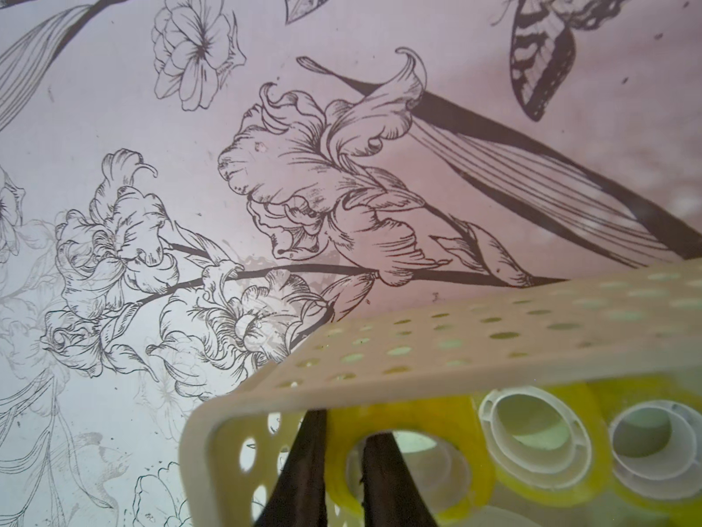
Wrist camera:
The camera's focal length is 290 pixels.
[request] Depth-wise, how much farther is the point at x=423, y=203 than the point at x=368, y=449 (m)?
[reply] 0.059 m
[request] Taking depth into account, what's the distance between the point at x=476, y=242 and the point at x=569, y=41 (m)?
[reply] 0.078 m
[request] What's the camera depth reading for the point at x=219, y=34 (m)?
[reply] 0.139 m
